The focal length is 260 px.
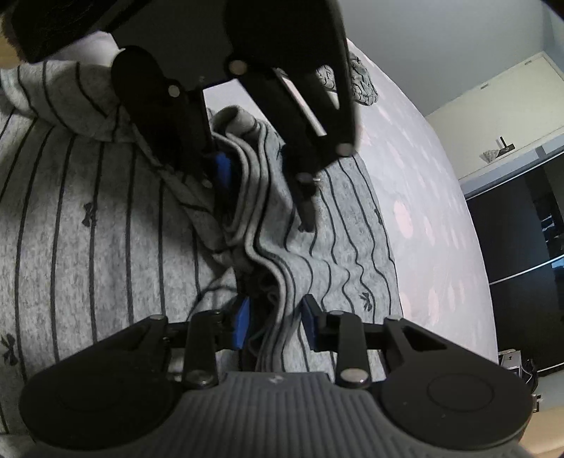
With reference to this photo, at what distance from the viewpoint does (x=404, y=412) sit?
0.043 metres

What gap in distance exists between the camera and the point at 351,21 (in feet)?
4.107

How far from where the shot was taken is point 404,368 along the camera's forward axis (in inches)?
2.25

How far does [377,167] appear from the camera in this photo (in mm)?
436

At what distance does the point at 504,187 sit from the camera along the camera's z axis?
1542 millimetres

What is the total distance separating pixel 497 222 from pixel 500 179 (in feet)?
1.171

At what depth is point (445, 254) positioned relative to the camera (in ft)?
1.796

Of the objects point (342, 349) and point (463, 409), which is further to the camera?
point (342, 349)

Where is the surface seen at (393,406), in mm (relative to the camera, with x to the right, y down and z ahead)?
(24, 37, 45)

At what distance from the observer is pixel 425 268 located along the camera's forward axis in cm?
44.0

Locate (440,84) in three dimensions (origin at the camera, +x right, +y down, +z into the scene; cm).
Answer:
(136.1, -134.4, 169.4)

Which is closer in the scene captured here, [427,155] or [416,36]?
[427,155]

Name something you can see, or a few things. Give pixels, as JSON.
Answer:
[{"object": "striped grey garment", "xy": [88, 218]}]

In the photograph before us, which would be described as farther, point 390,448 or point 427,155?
point 427,155

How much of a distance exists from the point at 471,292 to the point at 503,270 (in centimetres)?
142.6

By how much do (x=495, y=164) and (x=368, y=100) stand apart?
6.157 feet

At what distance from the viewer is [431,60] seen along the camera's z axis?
147.2 centimetres

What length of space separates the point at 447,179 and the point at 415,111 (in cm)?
35.2
